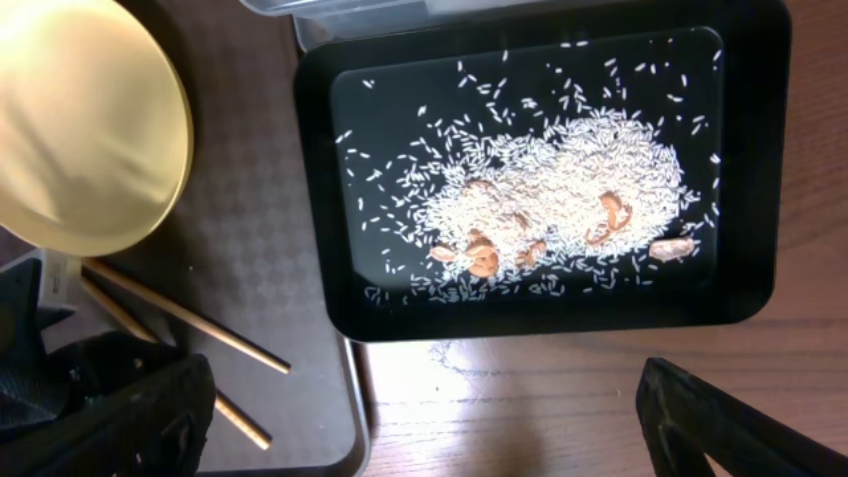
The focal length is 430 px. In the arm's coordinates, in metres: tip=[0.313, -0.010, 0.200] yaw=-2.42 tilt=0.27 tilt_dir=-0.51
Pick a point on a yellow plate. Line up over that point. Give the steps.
Yellow plate: pixel (96, 117)
Spot straight below the gripper: (449, 233)
Error right in the picture ≈ -0.256 m
Error up in the picture ≈ 0.080 m
Picture right, in the arm's axes = (cos(yaw), sin(yaw)) = (cos(-2.42), sin(-2.42)) = (-0.751, -0.661)
Picture up, in the arm's axes = (-sin(yaw), cos(yaw)) = (0.661, -0.751)
Move = error right × picture right + error up × picture up = -0.256 × (-0.751, -0.661) + 0.080 × (0.661, -0.751) = (0.245, 0.109) m
Goal = tip + move = (0.313, -0.010) + (0.245, 0.109) = (0.558, 0.099) m
Distance to move = √(0.245² + 0.109²) = 0.268 m
Lined up already (within 0.02 m)? 0.268 ≥ 0.02, so no
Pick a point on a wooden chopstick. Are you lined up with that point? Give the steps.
Wooden chopstick: pixel (125, 282)
Spot straight below the gripper: (449, 233)
Error right in the picture ≈ -0.251 m
Error up in the picture ≈ -0.044 m
Picture right, in the arm's axes = (cos(yaw), sin(yaw)) = (cos(-2.42), sin(-2.42)) = (-0.751, -0.661)
Picture up, in the arm's axes = (-sin(yaw), cos(yaw)) = (0.661, -0.751)
Move = error right × picture right + error up × picture up = -0.251 × (-0.751, -0.661) + (-0.044) × (0.661, -0.751) = (0.159, 0.199) m
Goal = tip + move = (0.313, -0.010) + (0.159, 0.199) = (0.472, 0.189) m
Distance to move = √(0.159² + 0.199²) = 0.255 m
Lined up (within 0.02 m)? 0.255 ≥ 0.02, so no
